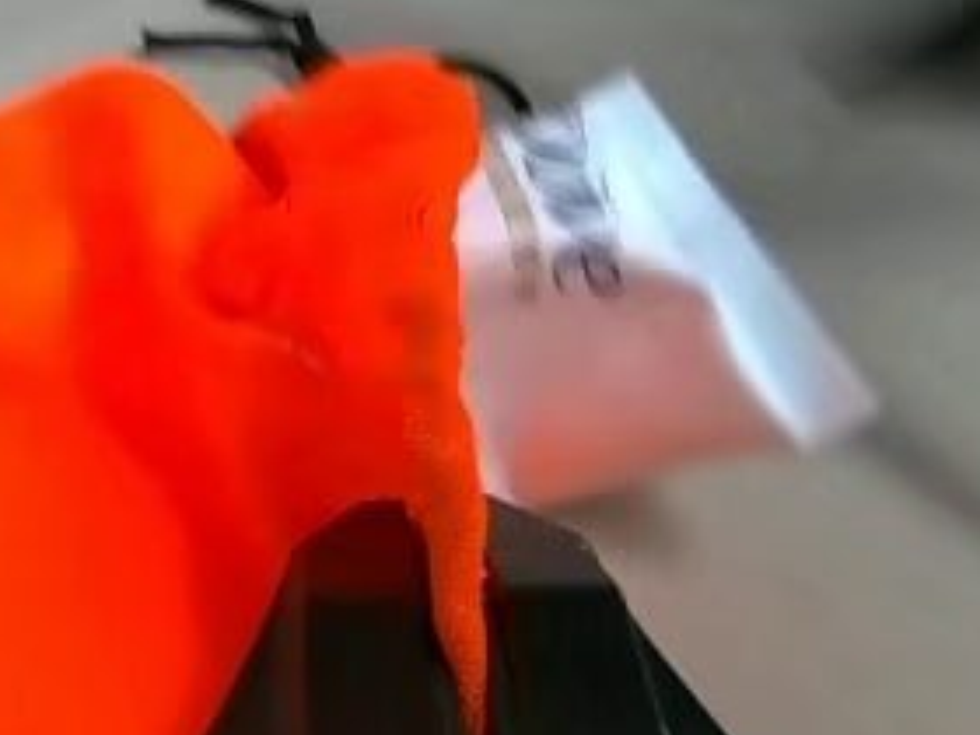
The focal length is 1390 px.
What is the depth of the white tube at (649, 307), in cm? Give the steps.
Physical size ≈ 3.9 cm
Edges: (600, 86), (685, 466)
Size in pixels = √((685 - 600)² + (466 - 86)²) = 389 px
Distance from the camera = focal length · physical size / size in pixels = 1390 · 3.9 / 389 = 13.9 cm
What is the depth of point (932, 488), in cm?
15.0
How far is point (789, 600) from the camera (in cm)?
14.1
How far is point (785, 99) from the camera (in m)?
0.193
